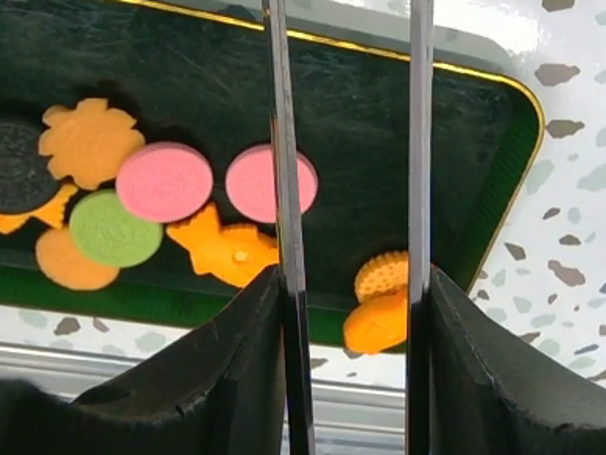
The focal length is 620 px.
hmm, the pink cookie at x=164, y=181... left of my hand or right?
Confirmed: left.

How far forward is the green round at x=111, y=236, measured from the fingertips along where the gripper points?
4.1 inches.

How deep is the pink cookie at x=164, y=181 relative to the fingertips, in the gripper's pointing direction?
I'd say 4.4 inches.

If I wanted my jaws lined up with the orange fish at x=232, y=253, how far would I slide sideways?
Around 2.6 inches left.

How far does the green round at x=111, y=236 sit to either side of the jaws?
About 4.9 inches left, I think.

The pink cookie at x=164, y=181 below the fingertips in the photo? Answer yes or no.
No.

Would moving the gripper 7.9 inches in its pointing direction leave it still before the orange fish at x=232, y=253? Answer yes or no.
No

